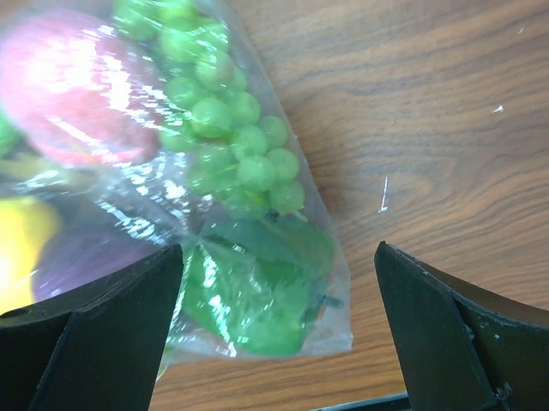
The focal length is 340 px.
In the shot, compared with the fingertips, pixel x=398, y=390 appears lower.
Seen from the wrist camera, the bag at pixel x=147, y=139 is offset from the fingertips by 2.3 inches left.
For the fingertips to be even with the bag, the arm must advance 1.6 inches.
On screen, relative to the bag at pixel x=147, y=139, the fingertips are lower.
